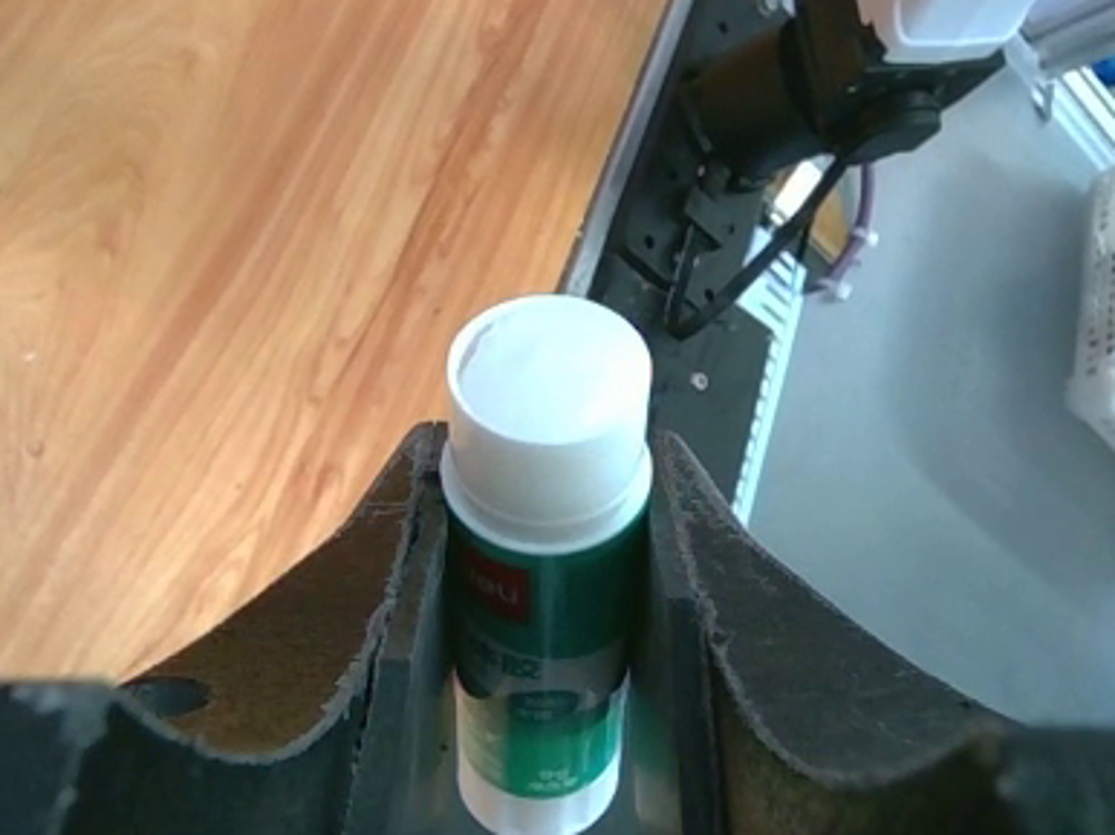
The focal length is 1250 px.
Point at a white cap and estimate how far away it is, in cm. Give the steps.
Position in the image: (550, 371)
Opposite edges: (543, 547), (550, 296)
Size in pixels = √((550 − 543)² + (547 − 296)²) = 251 px
Actual size ≈ 2.2 cm
Distance from the camera = focal length × actual size ÷ size in pixels = 1250 × 2.2 ÷ 251 = 11.0 cm
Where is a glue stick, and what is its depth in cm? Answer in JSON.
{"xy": [550, 472], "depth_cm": 10.4}
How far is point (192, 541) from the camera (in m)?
0.389
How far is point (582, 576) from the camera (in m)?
0.115
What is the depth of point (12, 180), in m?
0.380
